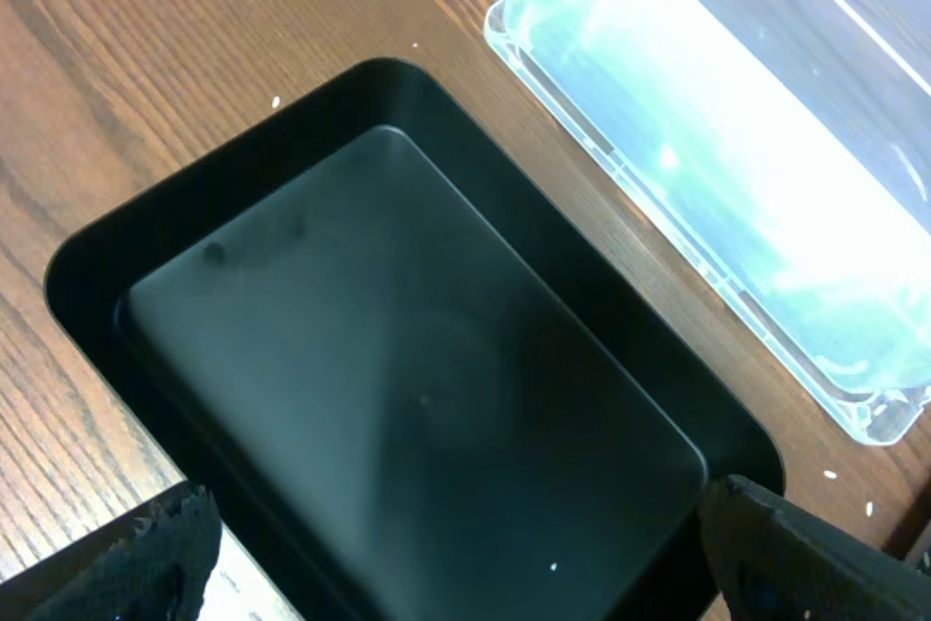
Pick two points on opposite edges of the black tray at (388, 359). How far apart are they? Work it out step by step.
True size: about 19.1 cm
Opposite edges: (247, 547), (590, 245)
Apparent size = sqrt((590 - 247)^2 + (547 - 245)^2) = 457 px
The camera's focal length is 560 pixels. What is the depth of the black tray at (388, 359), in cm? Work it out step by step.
Distance from the camera = focal length * true size / apparent size = 560 * 19.1 / 457 = 23.4 cm
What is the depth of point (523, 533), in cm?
24.6
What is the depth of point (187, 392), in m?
0.238
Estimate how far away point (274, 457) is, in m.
0.236
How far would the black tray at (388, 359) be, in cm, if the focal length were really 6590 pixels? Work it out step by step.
Distance from the camera = focal length * true size / apparent size = 6590 * 19.1 / 457 = 275.4 cm
